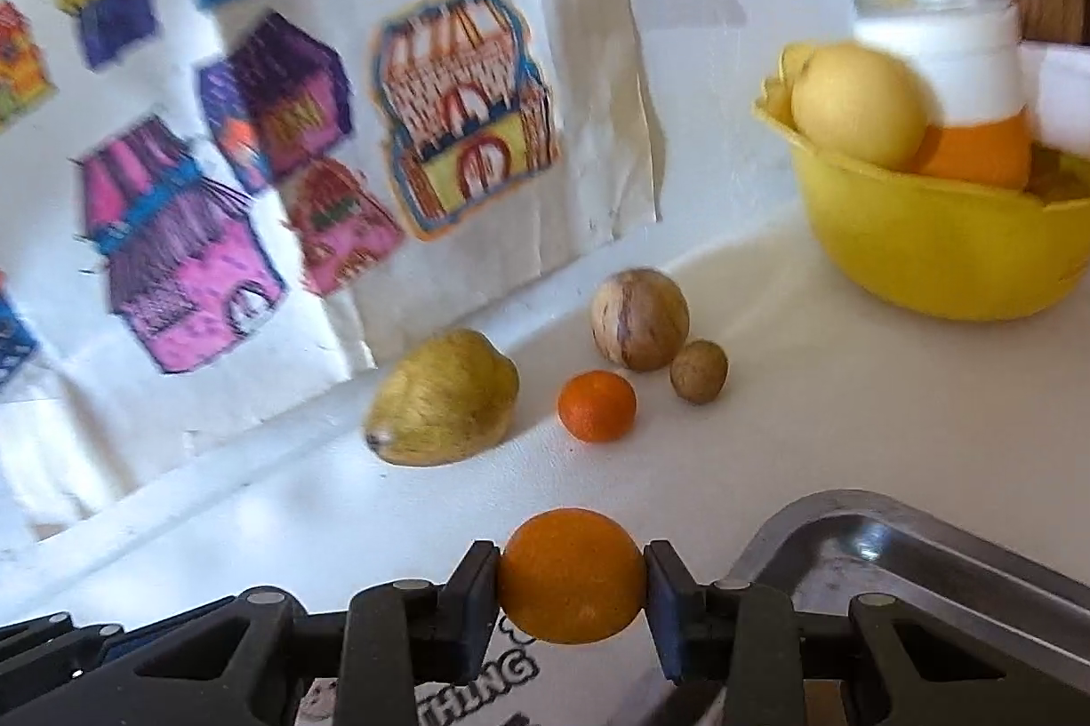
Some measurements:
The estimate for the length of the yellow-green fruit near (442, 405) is 2.9 in.
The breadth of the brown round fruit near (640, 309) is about 1.9 in.
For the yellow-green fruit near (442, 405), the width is 2.1 in.
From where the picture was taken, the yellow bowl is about 10.0 in away.
